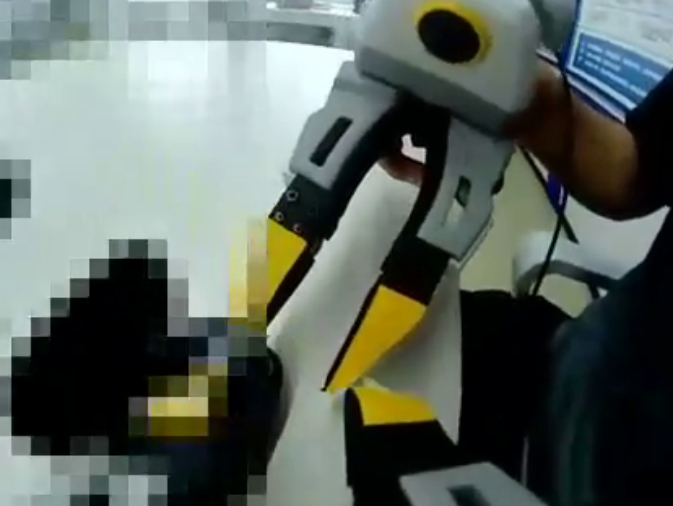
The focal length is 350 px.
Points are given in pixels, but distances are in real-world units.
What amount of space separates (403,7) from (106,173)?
266mm

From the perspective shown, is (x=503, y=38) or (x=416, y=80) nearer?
(x=503, y=38)

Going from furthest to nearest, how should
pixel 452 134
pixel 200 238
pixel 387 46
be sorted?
pixel 200 238
pixel 452 134
pixel 387 46

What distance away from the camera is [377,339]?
130 millimetres

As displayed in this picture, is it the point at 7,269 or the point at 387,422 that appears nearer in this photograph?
the point at 387,422

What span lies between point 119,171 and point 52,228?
8.2 centimetres

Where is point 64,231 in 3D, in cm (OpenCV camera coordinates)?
(-19.3, -1.1, 18.8)

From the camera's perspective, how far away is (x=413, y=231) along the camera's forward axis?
137 mm

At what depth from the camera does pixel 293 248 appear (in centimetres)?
13.7

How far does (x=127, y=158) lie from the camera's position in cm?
25.8

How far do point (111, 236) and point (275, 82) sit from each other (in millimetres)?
351

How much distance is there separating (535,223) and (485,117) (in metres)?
1.942

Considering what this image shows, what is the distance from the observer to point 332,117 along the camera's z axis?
14.6cm

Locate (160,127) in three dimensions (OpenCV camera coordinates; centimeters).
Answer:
(-18.2, -13.0, 30.6)

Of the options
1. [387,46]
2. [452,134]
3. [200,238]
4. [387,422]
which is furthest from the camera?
[200,238]

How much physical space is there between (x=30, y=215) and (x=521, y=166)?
2.706 meters

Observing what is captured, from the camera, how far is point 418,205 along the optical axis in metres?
0.144

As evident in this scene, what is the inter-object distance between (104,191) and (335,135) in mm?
198

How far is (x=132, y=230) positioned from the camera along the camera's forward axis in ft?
0.657

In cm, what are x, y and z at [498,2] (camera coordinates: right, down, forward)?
(5.8, -7.9, 8.1)

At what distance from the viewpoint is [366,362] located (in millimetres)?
130

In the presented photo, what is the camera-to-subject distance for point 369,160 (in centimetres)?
15.4

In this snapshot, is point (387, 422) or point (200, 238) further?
point (200, 238)
